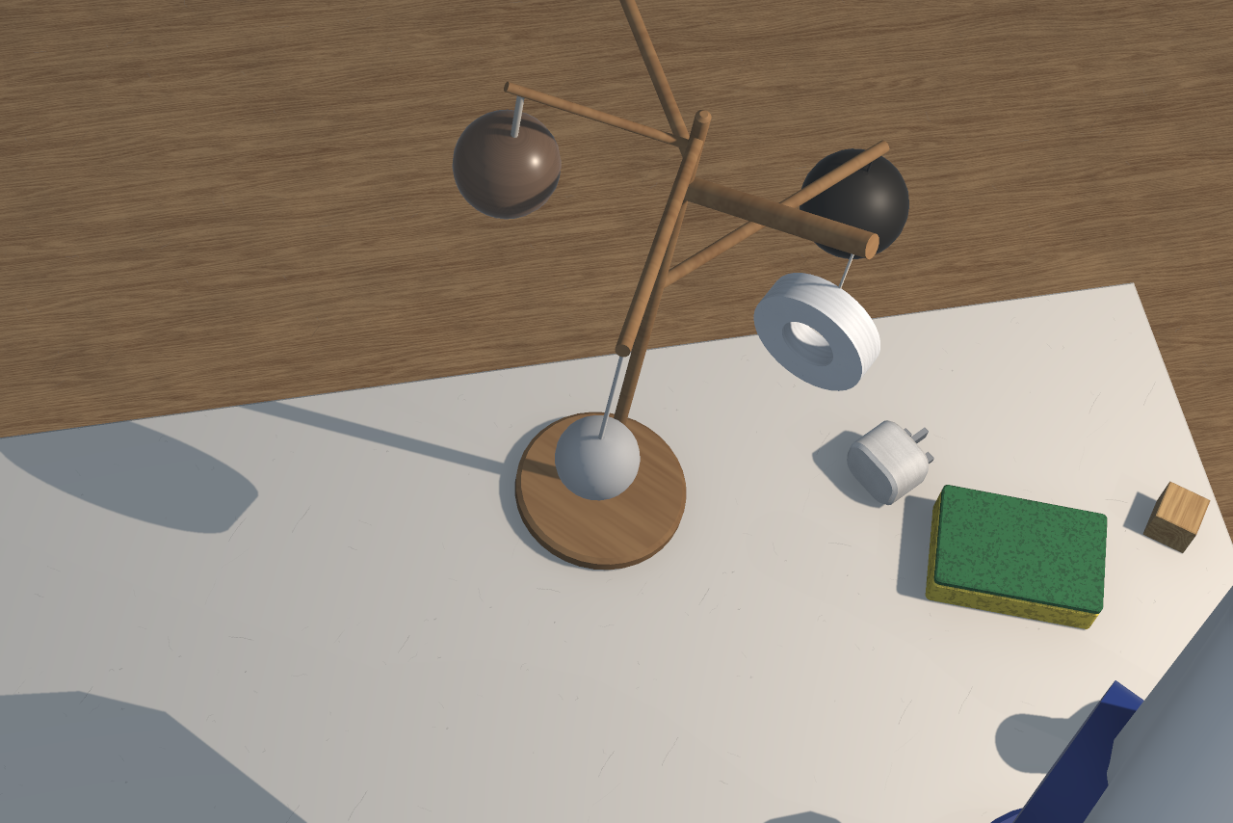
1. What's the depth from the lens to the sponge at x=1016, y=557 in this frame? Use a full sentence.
The sponge at x=1016, y=557 appears at a camera distance of 1.67 meters.
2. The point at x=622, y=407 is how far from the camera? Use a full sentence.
The point at x=622, y=407 has a depth from the camera of 1.57 meters.
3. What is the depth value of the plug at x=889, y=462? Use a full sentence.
The plug at x=889, y=462 lies at roughly 1.68 meters from the camera.
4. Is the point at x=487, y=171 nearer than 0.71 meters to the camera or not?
No.
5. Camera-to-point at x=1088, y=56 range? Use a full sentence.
The photo places the point at x=1088, y=56 at a depth of 3.07 meters.
